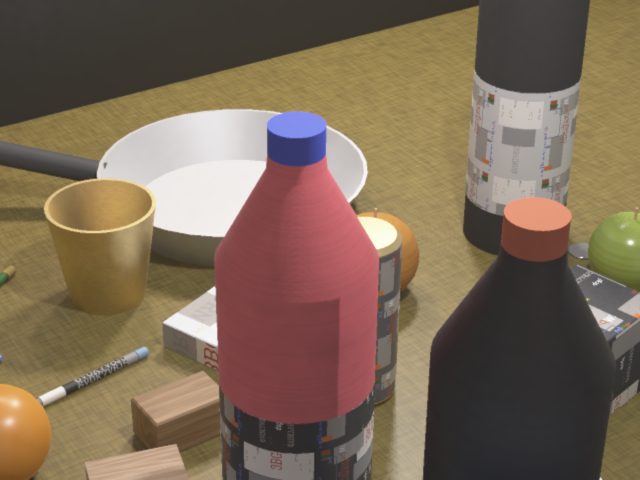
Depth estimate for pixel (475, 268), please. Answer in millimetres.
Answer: 1151mm from the camera.
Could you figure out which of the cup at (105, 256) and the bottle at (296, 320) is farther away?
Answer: My answer is the cup.
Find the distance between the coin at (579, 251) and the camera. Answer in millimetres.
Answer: Somewhere near 1172mm.
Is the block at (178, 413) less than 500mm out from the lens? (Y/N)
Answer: N
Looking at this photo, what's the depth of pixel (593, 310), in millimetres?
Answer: Around 961mm.
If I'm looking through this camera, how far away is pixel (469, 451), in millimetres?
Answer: About 632mm.
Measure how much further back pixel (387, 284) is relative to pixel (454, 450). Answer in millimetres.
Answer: Something like 294mm.
